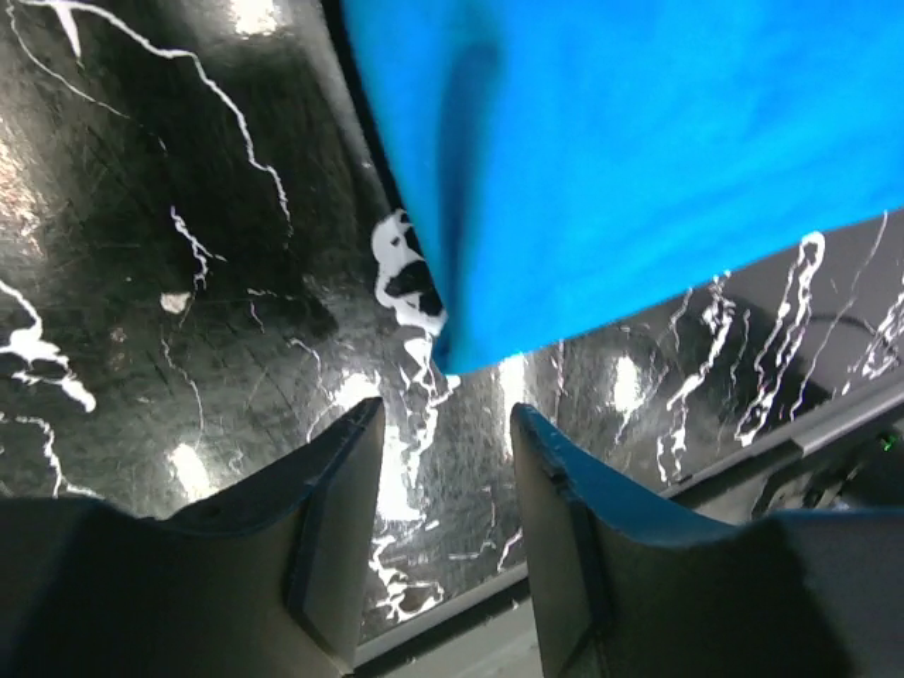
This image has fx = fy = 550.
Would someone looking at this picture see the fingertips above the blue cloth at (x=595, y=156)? No.
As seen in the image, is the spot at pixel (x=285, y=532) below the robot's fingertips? Yes.
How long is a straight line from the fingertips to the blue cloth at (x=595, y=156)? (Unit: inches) Approximately 3.1 inches.
